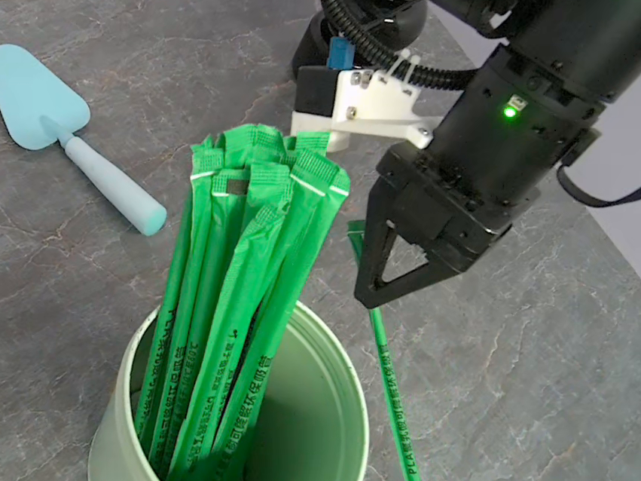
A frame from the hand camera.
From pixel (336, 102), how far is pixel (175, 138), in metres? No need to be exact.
0.22
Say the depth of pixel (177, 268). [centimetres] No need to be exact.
19
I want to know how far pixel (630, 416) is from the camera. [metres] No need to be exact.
0.55
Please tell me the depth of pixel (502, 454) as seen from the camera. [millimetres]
453
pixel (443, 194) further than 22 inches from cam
No
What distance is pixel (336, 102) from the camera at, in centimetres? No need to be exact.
29
